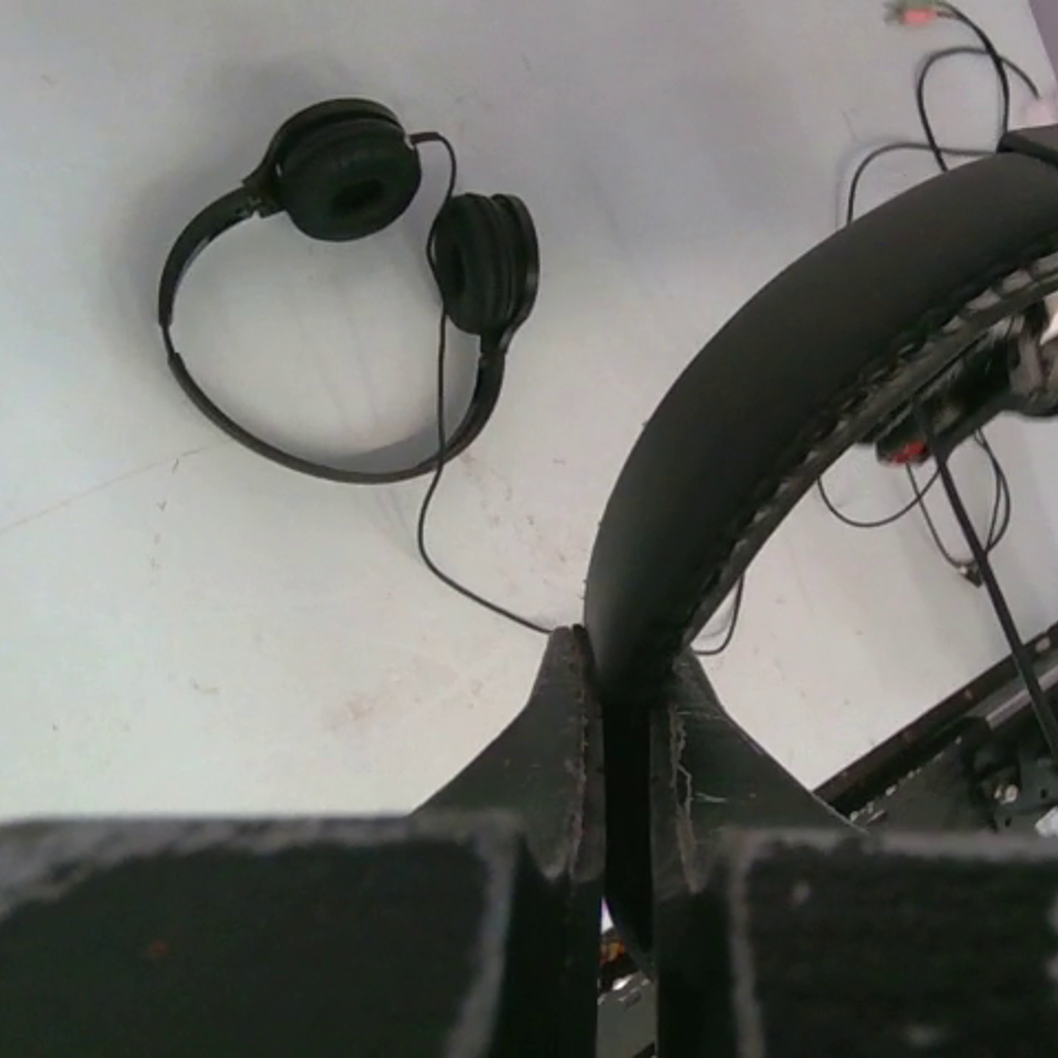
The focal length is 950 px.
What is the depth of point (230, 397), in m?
0.454
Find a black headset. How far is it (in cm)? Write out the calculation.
Location: (333, 177)
Edges: (226, 195), (491, 414)
Apparent span = √((491 - 226)² + (414 - 195)²) = 344 px
True span ≈ 15.7 cm
Distance from the camera = focal length · true span / apparent span = 950 · 15.7 / 344 = 43.4 cm
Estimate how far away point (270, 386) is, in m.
0.462
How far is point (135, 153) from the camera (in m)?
0.446
